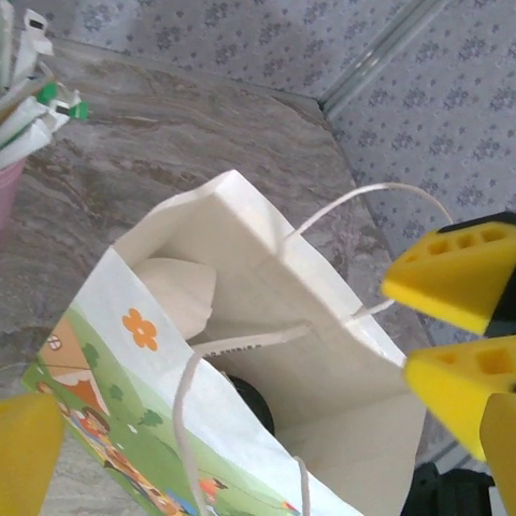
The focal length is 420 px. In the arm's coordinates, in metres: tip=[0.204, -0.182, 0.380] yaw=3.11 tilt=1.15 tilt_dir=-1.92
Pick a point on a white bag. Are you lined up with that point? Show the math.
White bag: pixel (344, 409)
Going straight down, the gripper lands at: (19, 508)
Offset right in the picture ≈ 0.199 m
Offset up in the picture ≈ 0.072 m
Picture right, in the arm's axes = (cos(yaw), sin(yaw)) = (cos(3.11), sin(3.11)) = (-1.000, 0.032)
Picture up, in the arm's axes = (-sin(yaw), cos(yaw)) = (-0.032, -1.000)
Move = offset right * picture right + offset up * picture up = 0.199 * (-1.000, 0.032) + 0.072 * (-0.032, -1.000) = (-0.201, -0.066) m
Goal = tip + move = (0.204, -0.182) + (-0.201, -0.066) = (0.003, -0.248) m
Distance to move = sqrt((-0.201)^2 + (-0.066)^2) = 0.212 m
Lined up (within 0.02 m)? 0.212 >= 0.02, so no
